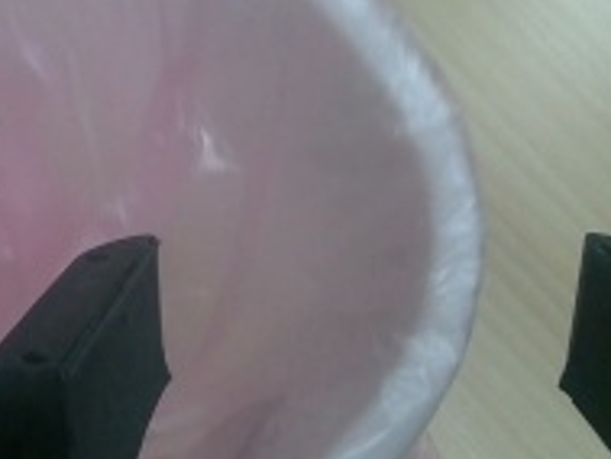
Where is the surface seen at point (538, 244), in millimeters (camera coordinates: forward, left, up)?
(269, -89, -6)

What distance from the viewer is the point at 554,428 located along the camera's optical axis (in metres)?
0.247

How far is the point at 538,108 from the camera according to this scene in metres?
0.289

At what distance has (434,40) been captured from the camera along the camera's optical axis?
0.941 feet

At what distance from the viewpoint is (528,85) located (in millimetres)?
292

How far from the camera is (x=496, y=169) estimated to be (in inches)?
10.82

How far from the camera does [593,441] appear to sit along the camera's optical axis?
0.249 meters

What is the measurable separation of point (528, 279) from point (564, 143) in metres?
0.063

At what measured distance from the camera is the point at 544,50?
0.299 m

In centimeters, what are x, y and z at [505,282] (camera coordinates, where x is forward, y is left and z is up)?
(26.0, -7.4, -2.0)

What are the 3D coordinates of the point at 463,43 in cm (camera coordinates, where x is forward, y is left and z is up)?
(29.0, -6.5, 7.7)

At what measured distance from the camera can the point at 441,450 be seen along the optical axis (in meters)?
0.235

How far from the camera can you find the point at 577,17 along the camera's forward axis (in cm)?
31.0
